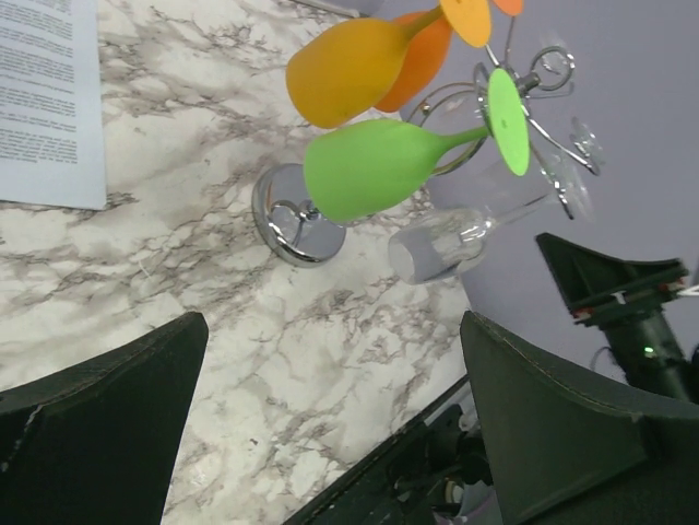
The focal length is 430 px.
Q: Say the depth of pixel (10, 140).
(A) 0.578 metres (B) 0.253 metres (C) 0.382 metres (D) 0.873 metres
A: C
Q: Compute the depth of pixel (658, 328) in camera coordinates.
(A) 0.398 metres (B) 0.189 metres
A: A
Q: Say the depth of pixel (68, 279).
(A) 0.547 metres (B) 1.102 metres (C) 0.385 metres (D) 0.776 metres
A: C
